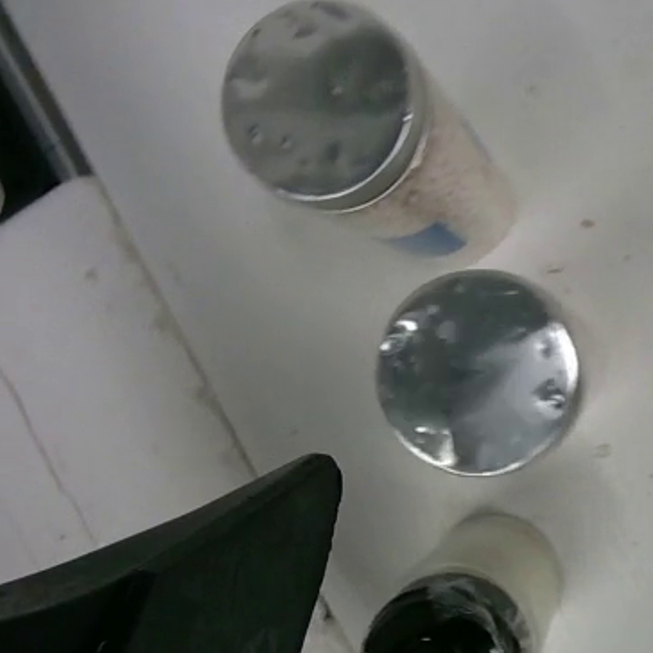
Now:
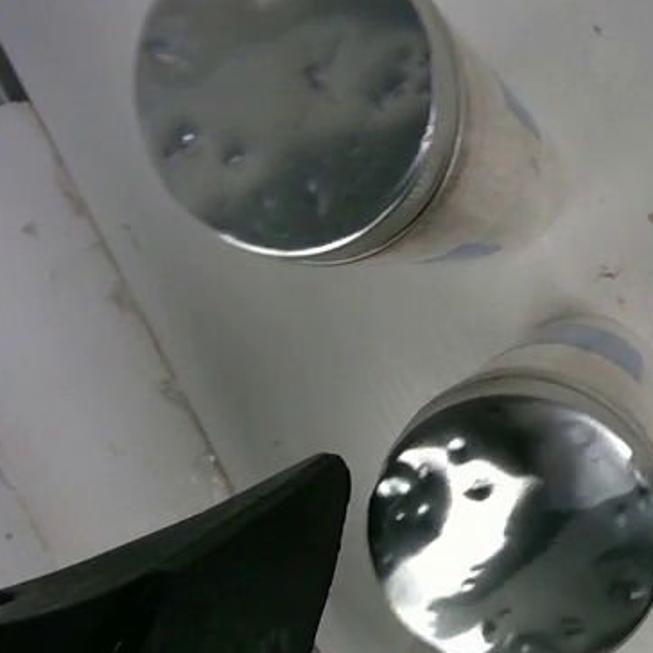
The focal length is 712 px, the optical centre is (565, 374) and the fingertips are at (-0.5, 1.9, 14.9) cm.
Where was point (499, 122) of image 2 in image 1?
[456, 129]
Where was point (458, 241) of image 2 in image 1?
[430, 219]
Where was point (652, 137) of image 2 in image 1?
[579, 162]
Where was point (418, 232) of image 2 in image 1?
[401, 192]
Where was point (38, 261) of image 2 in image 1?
[96, 299]
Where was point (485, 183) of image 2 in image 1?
[448, 170]
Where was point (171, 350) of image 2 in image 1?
[204, 361]
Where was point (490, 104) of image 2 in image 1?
[449, 115]
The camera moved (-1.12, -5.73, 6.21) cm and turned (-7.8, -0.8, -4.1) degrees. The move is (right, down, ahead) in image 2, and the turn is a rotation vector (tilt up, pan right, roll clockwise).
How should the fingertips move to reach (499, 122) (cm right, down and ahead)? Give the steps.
Same point in image 1: (456, 129)
Lens distortion: small
Corrected for the turn = (456, 129) rotated by (7.8, 0.8, 4.1) degrees = (482, 8)
Disparity in y = 8 − 122 = -114 px
Pixels from centre = 8 − 374 = -366 px
Depth = (focal length × move down − pixels from centre × move ahead) / disparity = (712 × (-5.73) − (-366) × 6.21) / (-114) = (-4079.76 − (-2272.86)) / (-114) = -1806.9 / (-114) = 15.9 cm
Right of the camera = (x − centre x) × depth / focal length = (499 − 565) × 15.9 / 712 = -1.5 cm
Down from the camera = (y − centre y) × depth / focal length = (122 − 374) × 15.9 / 712 = -5.6 cm
Offset = (right, down, depth) − fingertips = (-1.5, -5.6, 15.9) − (-0.5, 1.9, 14.9) = (-1.0, -7.5, 1.0) cm
Is that point where the fingertips would close? no
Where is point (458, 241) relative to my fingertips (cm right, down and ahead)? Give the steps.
Same point in image 1: (430, 219)
Lens distortion: small
Corrected for the turn = (430, 219) rotated by (7.8, 0.8, 4.1) degrees = (450, 105)
Disparity in y = 105 − 241 = -136 px
Pixels from centre = 105 − 374 = -269 px
Depth = (focal length × move down − pixels from centre × move ahead) / disparity = (712 × (-5.73) − (-269) × 6.21) / (-136) = (-4079.76 − (-1670.49)) / (-136) = -2409.27 / (-136) = 17.7 cm
Right of the camera = (x − centre x) × depth / focal length = (458 − 565) × 17.7 / 712 = -2.7 cm
Down from the camera = (y − centre y) × depth / focal length = (241 − 374) × 17.7 / 712 = -3.3 cm
Offset = (right, down, depth) − fingertips = (-2.7, -3.3, 17.7) − (-0.5, 1.9, 14.9) = (-2.2, -5.2, 2.8) cm
Is that point where the fingertips would close? no
